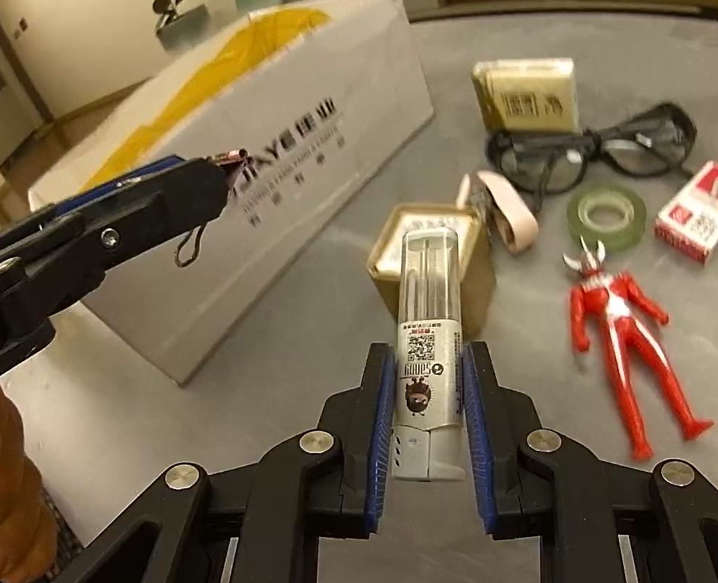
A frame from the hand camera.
1. How far is the spot at 530,268 to the spot at 470,170? [centimeters] Round it. Format: JSON
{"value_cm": 10}
2. Work out how far the spot at 160,107 is from the spot at 419,441. [centimeters] Round it. Format: JSON
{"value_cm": 44}
3. what depth is the spot at 160,107 at
[centimeters] Round it. Format: JSON
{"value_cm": 40}
4. Let me know the depth of the spot at 583,95. [centimeters] Round it. Format: JSON
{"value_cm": 31}
5. For this image, is the spot at 530,268 less than 14 cm away from the camera? Format: JSON
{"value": false}
6. How far is the spot at 470,170 from me, looking through this camera? [centimeters] Round it. Format: JSON
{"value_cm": 31}
7. From the camera, how far is the spot at 434,63? [centimeters] Round it. Format: JSON
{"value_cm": 44}
